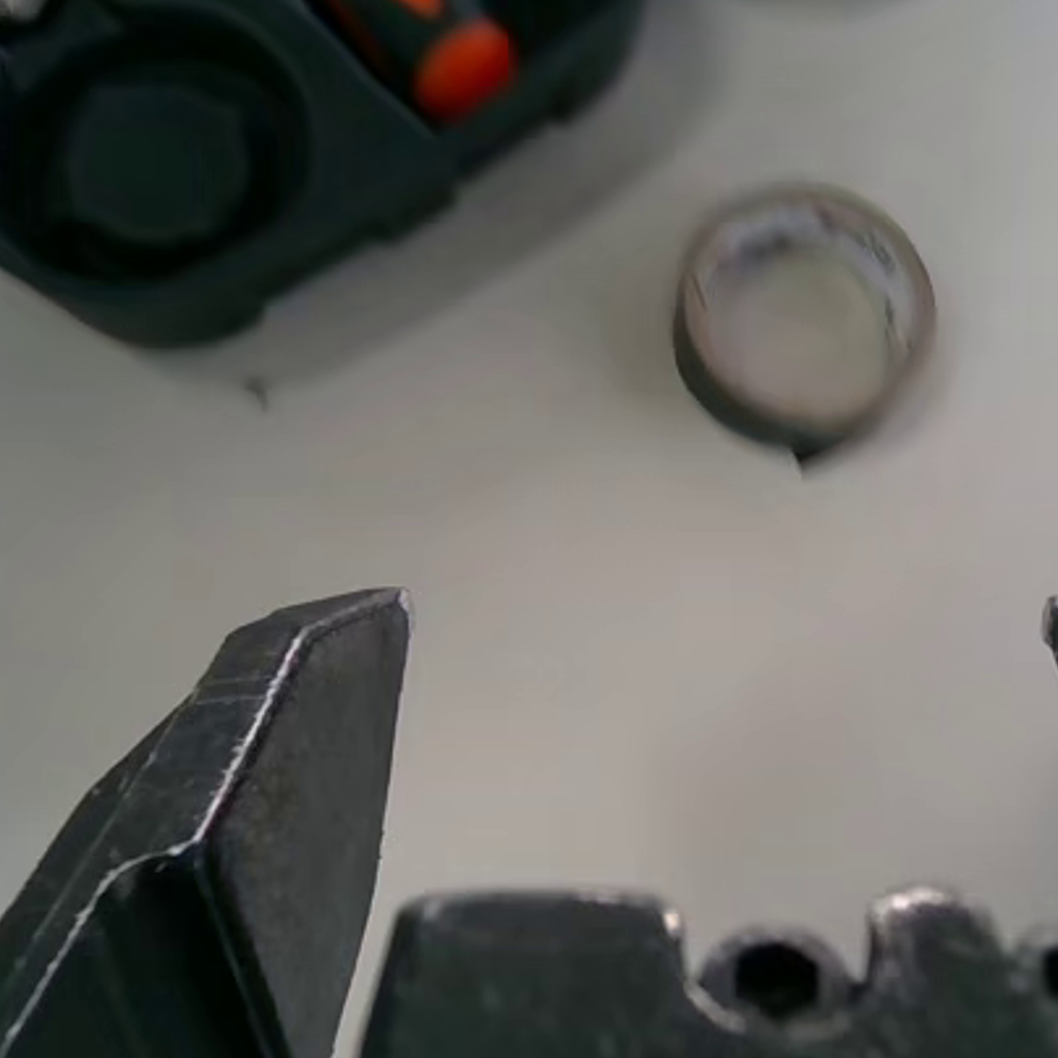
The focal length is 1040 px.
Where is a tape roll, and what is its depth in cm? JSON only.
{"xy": [800, 221], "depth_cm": 21.9}
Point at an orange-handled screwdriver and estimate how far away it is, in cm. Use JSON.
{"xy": [417, 24], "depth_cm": 19.4}
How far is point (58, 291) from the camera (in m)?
0.173
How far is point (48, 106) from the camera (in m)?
0.187
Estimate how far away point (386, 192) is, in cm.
19.0
